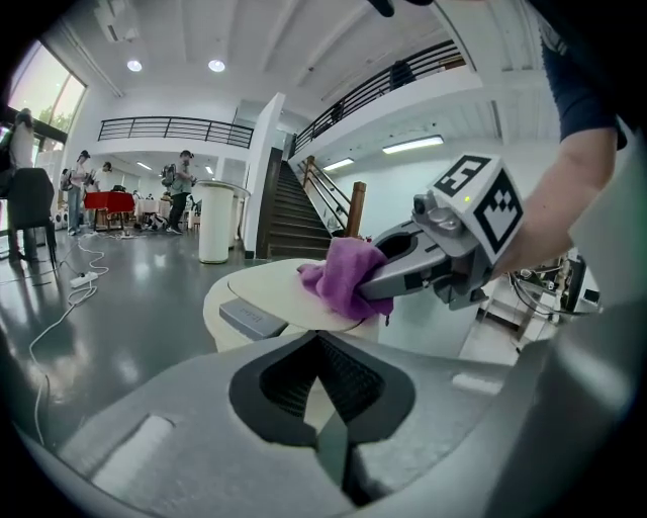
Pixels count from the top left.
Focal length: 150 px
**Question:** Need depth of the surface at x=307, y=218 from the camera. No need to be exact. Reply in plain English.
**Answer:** The distance from the camera to the surface at x=307, y=218 is 291 cm.

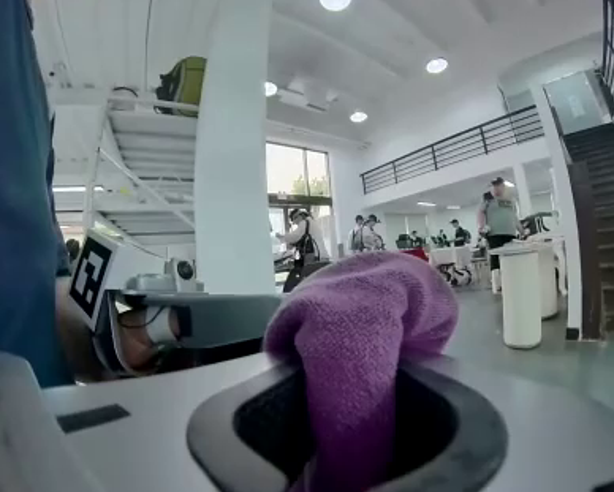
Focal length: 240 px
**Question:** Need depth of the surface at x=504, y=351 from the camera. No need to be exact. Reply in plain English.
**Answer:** The distance from the camera to the surface at x=504, y=351 is 129 cm.

